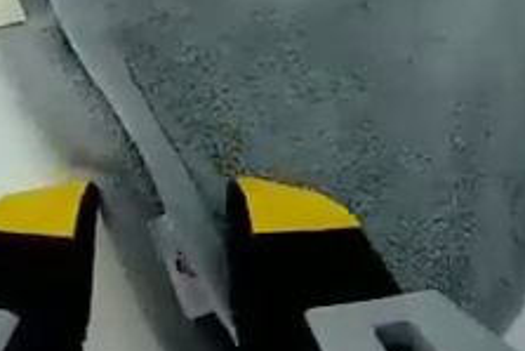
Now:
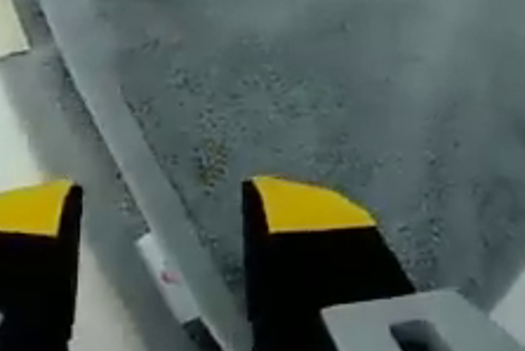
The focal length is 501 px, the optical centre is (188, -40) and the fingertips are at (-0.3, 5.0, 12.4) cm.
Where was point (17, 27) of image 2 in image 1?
out of view
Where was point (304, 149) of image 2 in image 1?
[325, 136]
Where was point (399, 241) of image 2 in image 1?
[433, 234]
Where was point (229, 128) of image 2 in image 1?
[245, 111]
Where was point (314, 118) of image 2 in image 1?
[334, 103]
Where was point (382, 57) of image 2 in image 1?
[405, 36]
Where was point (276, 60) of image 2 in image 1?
[294, 38]
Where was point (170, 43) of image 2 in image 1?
[180, 16]
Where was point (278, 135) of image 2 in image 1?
[297, 121]
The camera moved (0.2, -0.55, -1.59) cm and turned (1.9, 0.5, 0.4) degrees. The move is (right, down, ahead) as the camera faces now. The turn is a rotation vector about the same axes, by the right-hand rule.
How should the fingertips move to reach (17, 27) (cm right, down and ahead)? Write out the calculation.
In image 1: out of view, so can't triangulate
Depth ≈ 18.7 cm
Right of the camera ≈ -6.7 cm
Down from the camera ≈ 2.6 cm
From the fingertips = (right, down, depth) - fingertips = (-6.7, 2.6, 18.7) - (-0.3, 5.0, 12.4) = (-6.4, -2.4, 6.3) cm
Is that point where the fingertips would close? no
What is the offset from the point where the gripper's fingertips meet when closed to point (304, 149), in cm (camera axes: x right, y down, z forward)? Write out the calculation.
In image 1: (325, 136)
Lens distortion: significant, but it mostly cancels in the depth
Corrected for the turn = (325, 136) rotated by (-1.9, -0.5, -0.4) degrees = (323, 153)
Parallax in x = 323 - 304 = 19 px
Pixels from centre = 323 - 188 = 135 px
Depth = (focal length · move right - pixels from centre · move ahead) / parallax = (501 · 0.2 - 135 · (-1.59)) / 19 = (100.2 - (-214.65)) / 19 = 314.85 / 19 = 16.6 cm
Right of the camera ≈ 4.2 cm
Down from the camera ≈ 6.7 cm
From the fingertips = (right, down, depth) - fingertips = (4.2, 6.7, 16.6) - (-0.3, 5.0, 12.4) = (4.5, 1.7, 4.2) cm
Is that point where the fingertips would close? no
